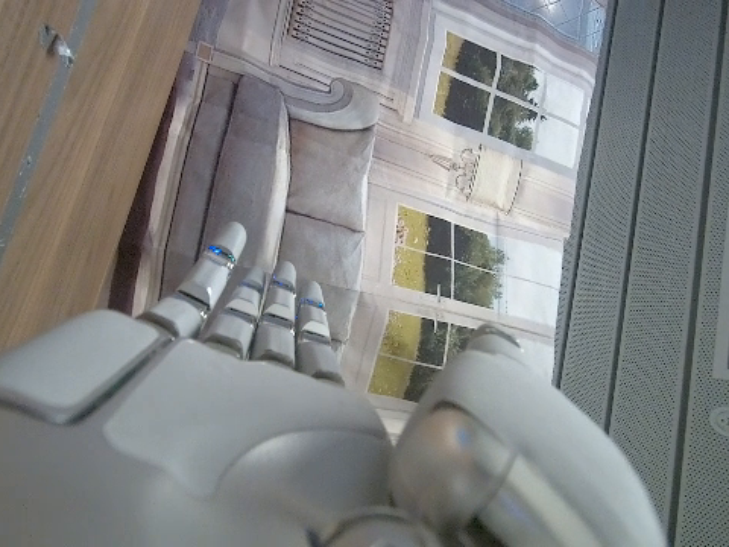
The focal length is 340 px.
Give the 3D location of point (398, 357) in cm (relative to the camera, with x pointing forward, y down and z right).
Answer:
(61.7, 14.2, 5.9)

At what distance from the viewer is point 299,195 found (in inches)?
22.78

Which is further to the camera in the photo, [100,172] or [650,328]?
[650,328]

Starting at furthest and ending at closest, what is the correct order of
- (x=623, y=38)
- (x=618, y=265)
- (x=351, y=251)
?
1. (x=623, y=38)
2. (x=618, y=265)
3. (x=351, y=251)

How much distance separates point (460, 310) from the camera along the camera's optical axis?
0.66m

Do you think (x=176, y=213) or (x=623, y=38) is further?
(x=623, y=38)

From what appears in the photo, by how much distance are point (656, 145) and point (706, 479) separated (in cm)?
107.8

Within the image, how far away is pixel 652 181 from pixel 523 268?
3.382ft

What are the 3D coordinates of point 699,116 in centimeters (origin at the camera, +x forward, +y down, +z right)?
(132.7, -51.1, 117.6)

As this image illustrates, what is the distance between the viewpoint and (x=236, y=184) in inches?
21.34

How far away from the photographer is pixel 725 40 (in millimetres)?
1333

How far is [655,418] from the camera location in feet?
3.73

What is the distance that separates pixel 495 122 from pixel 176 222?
654mm

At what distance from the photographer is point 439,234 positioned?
2.247ft

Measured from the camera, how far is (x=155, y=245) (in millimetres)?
495

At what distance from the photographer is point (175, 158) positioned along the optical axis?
1.710 ft

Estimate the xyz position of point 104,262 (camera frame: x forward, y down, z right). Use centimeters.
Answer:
(44.5, -1.5, -36.8)

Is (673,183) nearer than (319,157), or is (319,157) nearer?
(319,157)

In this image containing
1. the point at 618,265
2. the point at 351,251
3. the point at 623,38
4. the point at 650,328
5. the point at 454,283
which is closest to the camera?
the point at 351,251

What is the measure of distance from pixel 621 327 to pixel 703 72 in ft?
2.95

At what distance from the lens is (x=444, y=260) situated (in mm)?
673

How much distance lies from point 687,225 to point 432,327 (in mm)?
1161

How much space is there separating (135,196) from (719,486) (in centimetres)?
152.5
